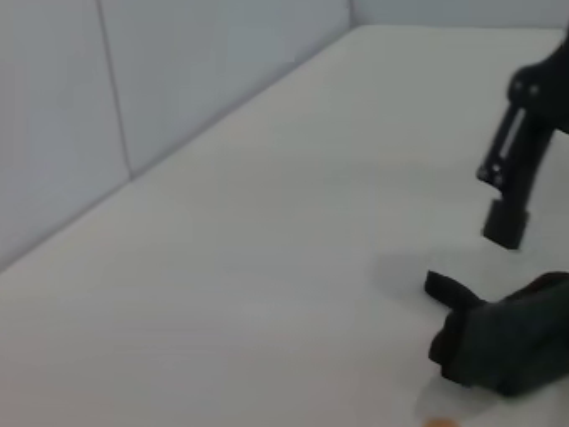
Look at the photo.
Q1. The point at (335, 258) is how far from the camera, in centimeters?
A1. About 59.6 cm.

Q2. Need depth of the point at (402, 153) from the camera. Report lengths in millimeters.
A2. About 726 mm.

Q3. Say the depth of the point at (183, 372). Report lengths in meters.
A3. About 0.511 m.

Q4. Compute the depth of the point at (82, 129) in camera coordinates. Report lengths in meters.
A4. About 0.674 m.

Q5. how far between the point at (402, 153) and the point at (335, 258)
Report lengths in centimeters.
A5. About 15.7 cm.

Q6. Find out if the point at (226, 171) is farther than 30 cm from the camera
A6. Yes.

